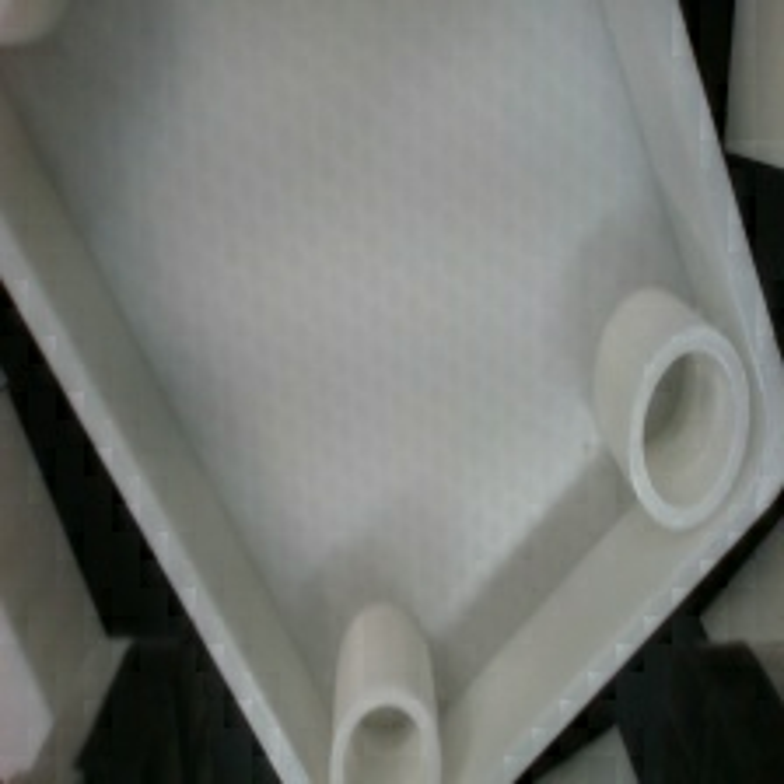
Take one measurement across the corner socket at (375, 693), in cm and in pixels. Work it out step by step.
Physical span ≈ 3.3 cm
Edges: (337, 693), (435, 693)
Span in the image = 435 − 337 = 98 px
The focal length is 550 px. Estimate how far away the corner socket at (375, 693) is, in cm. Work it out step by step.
Distance from the camera = focal length × physical span ÷ span in the image = 550 × 3.3 ÷ 98 = 18.5 cm
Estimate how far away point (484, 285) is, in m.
0.17
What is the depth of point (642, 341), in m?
0.17
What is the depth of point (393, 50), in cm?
15.8
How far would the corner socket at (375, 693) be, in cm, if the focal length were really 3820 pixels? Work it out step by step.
Distance from the camera = focal length × physical span ÷ span in the image = 3820 × 3.3 ÷ 98 = 128.6 cm
